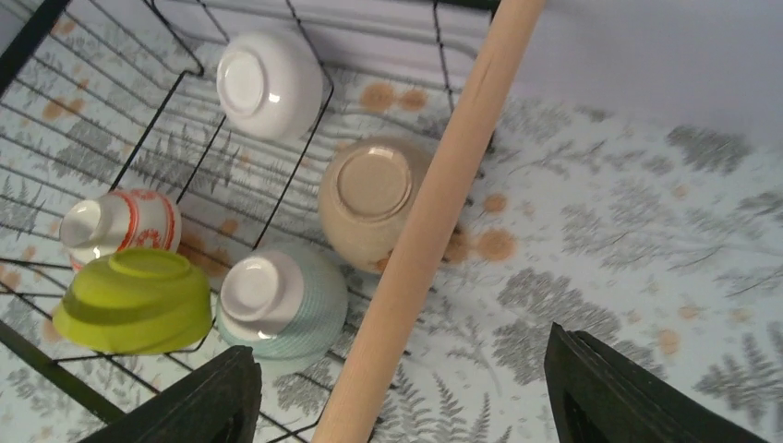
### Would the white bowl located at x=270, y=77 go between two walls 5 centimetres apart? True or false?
False.

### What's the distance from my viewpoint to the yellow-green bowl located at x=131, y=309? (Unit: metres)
0.286 metres.

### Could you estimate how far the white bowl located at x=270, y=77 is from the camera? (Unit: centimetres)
35.4 centimetres.

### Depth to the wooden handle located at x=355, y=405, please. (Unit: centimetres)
13.7 centimetres.

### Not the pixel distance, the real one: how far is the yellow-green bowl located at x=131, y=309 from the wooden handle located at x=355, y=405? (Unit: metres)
0.231 metres.

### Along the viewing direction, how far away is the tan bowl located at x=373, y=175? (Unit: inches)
11.3 inches.

